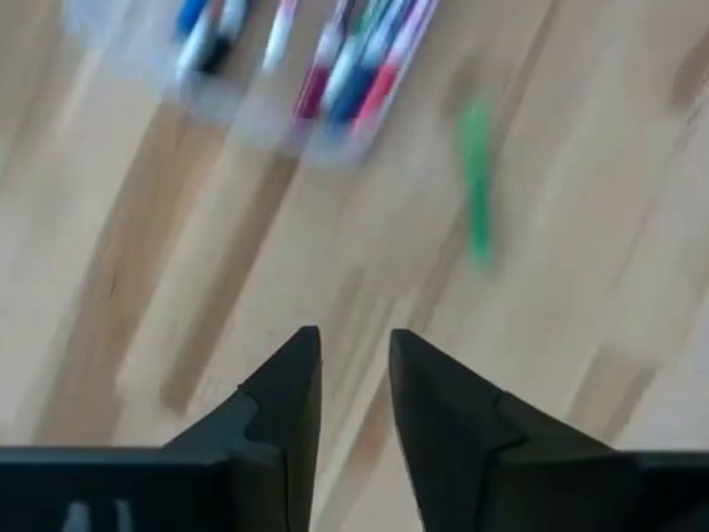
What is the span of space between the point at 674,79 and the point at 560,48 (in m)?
0.062

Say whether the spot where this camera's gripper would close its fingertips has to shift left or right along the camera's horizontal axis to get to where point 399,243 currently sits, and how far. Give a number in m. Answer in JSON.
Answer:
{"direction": "right", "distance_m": 0.022}

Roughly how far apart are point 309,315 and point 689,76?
0.242 meters

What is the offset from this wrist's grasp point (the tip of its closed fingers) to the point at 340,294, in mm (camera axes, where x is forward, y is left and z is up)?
(150, 10, 5)

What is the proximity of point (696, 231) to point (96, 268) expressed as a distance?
12.80 inches

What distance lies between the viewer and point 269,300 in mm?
259

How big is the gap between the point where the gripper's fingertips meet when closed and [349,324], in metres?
0.149

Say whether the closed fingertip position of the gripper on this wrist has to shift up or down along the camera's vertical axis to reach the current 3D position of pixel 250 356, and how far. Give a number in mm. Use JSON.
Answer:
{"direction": "down", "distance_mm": 29}

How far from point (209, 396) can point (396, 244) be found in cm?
13.1

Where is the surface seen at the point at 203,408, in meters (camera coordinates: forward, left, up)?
(0.254, 0.083, -0.078)

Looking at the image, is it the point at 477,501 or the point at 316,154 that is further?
the point at 316,154

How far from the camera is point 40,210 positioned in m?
0.259

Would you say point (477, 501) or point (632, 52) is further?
point (632, 52)

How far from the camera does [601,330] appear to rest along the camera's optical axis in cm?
26.0

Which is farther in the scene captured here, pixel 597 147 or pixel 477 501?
pixel 597 147

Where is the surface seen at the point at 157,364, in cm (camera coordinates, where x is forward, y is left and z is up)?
(25.5, 10.9, -5.4)

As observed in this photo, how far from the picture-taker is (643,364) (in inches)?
10.20

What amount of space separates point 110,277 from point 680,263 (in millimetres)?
308

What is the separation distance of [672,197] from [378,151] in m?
0.158

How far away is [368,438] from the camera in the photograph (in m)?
0.254

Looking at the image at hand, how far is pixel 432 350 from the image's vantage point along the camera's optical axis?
0.309ft

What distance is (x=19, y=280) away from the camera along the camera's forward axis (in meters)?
0.256

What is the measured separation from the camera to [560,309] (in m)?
0.261

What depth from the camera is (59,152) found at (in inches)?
10.30

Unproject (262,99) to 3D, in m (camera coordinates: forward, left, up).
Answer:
(0.265, 0.052, 0.093)
